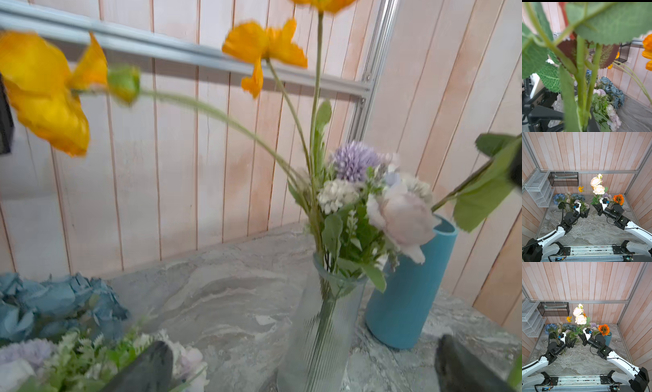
| nearest to gripper (the blue cylindrical vase at pixel x=410, y=294 | the orange poppies at pixel x=43, y=84) | orange poppies |
